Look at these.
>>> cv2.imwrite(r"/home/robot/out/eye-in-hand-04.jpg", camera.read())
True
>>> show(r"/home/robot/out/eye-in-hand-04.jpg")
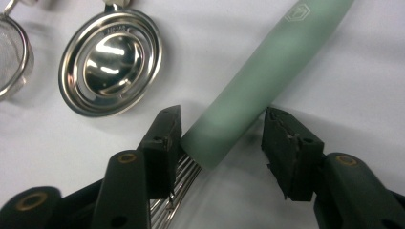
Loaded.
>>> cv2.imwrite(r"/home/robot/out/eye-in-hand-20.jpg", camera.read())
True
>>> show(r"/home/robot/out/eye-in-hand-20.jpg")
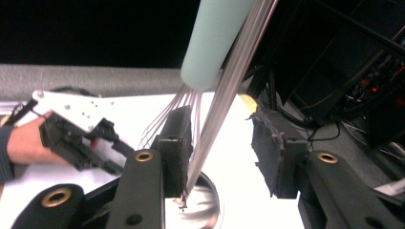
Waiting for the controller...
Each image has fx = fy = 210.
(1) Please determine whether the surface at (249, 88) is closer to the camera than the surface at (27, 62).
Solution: No.
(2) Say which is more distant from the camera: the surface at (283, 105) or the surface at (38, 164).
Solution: The surface at (283, 105).
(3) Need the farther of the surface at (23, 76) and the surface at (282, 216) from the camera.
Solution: The surface at (23, 76).
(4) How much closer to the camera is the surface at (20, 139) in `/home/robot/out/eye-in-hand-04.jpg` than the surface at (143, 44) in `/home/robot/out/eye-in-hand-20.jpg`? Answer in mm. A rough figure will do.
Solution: 1141mm.
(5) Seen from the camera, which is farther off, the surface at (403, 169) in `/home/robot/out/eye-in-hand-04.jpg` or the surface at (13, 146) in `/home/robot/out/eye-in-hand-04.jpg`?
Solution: The surface at (13, 146) in `/home/robot/out/eye-in-hand-04.jpg`.
